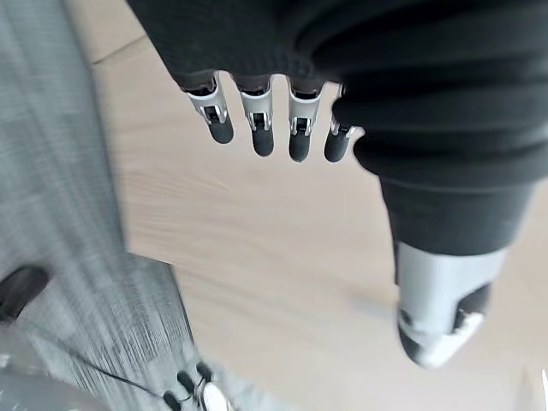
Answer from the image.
Seen from the camera, the spot at [408, 317] lies at a depth of 11 cm.
The distance between the lens and the spot at [281, 22] is 6 cm.
Seen from the camera, the spot at [52, 222] lies further off than the spot at [497, 294] by about 20 cm.
From the camera's viewpoint, the farther of the spot at [408, 349] and the spot at [211, 302] is the spot at [211, 302].
